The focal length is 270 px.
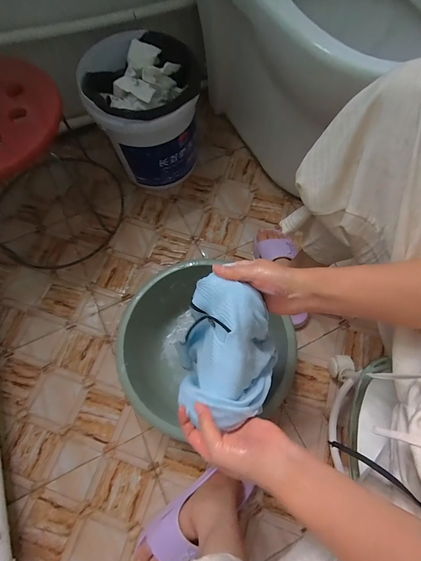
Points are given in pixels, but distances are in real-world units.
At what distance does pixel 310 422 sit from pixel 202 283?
0.456 metres

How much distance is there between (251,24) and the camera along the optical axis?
0.535m

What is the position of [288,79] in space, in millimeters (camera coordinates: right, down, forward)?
(156, -403, 545)

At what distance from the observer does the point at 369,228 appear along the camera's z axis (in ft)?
1.224

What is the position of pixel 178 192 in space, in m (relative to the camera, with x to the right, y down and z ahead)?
(-0.091, -0.253, 0.785)

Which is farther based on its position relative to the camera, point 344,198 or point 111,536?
point 111,536

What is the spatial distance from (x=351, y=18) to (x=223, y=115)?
1.303 feet

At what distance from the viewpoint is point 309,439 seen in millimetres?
589

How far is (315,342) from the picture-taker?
636 mm

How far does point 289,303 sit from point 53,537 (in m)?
0.637

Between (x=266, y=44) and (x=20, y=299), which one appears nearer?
(x=266, y=44)

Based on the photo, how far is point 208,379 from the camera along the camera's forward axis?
328mm

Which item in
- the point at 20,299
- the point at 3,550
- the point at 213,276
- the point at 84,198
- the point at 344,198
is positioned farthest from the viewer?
the point at 84,198

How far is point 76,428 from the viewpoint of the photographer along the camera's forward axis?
58.9 centimetres

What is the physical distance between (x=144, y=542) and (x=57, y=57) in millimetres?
1033

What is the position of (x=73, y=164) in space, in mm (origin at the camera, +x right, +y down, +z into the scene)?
(-409, -348, 813)

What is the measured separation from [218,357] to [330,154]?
12.31 inches

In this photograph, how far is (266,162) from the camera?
79.5 cm

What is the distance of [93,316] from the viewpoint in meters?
0.674

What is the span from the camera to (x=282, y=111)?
632mm

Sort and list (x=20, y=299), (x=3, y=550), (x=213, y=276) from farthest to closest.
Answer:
(x=20, y=299), (x=3, y=550), (x=213, y=276)

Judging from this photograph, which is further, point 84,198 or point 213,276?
point 84,198

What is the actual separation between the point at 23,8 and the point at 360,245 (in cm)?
84.3
